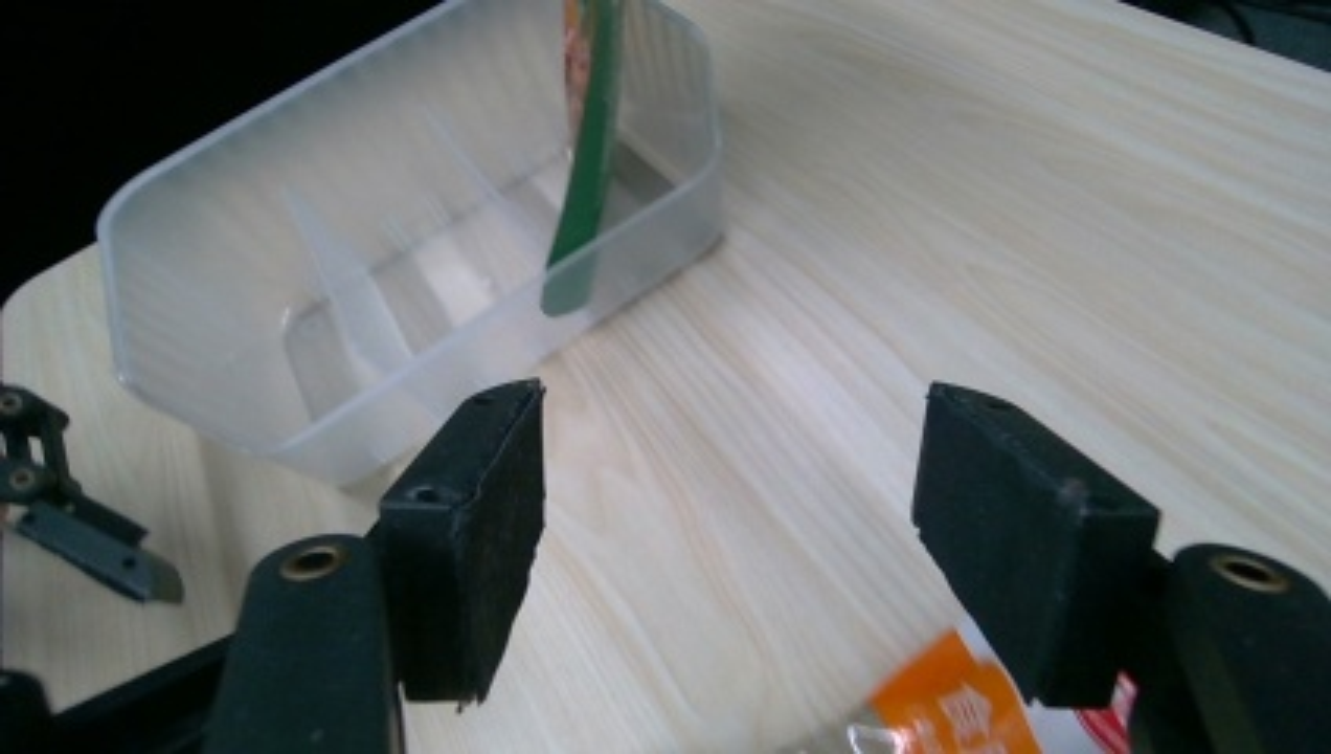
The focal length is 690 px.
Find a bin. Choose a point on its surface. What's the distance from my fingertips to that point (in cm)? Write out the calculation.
Where the fingertips would meet: pixel (718, 416), depth ≈ 11.2 cm
Bin: pixel (237, 284), depth ≈ 33.1 cm
Forward = object depth - fingertip depth = 33.1 - 11.2 = 21.9 cm
Right of the fingertips ≈ -21.7 cm
Down from the fingertips ≈ -5.2 cm
Distance = sqrt(forward^2 + right^2 + down^2) = sqrt(21.9^2 + (-21.7)^2 + (-5.2)^2) = 31.3 cm
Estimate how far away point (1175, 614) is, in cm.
6.2
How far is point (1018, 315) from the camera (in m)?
0.264
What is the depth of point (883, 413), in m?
0.255
